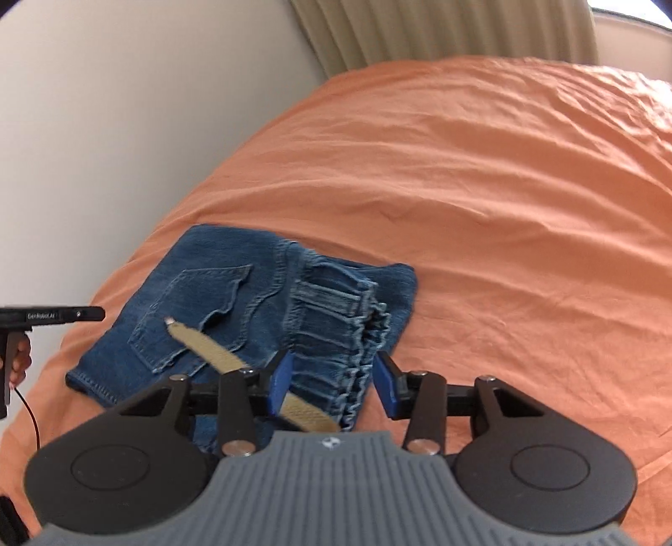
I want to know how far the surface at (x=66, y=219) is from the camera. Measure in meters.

0.693 meters

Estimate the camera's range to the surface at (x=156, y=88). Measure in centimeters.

82.3 centimeters

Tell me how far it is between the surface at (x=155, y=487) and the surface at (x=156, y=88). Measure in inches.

47.8 inches

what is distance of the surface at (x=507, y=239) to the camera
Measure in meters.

0.229 meters

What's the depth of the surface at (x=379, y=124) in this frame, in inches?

17.6 inches

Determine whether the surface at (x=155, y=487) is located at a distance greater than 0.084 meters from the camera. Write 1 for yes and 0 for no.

0

